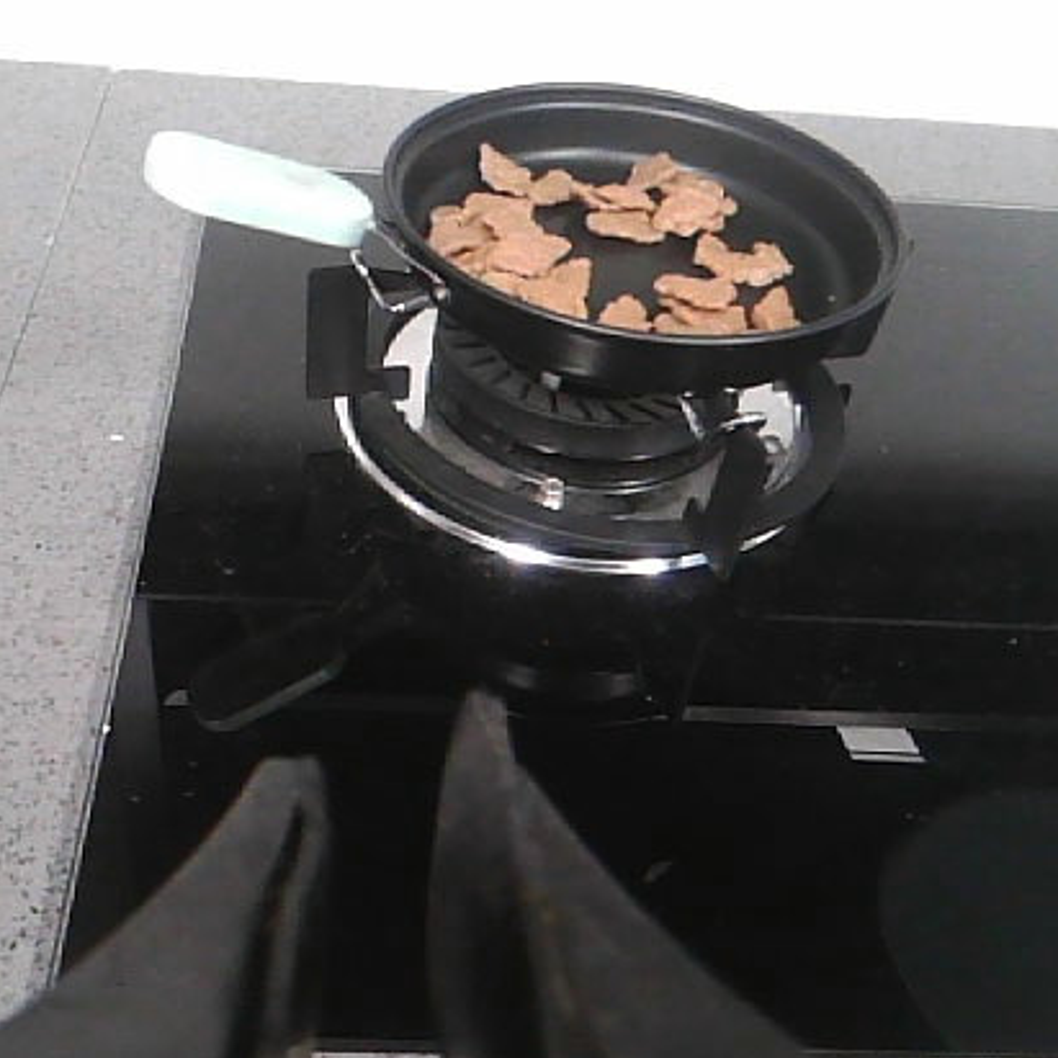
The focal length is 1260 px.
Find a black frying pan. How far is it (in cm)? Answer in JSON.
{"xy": [807, 199], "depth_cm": 43.5}
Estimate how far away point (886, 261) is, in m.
0.385
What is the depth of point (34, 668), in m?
0.362
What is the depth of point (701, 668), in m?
0.375
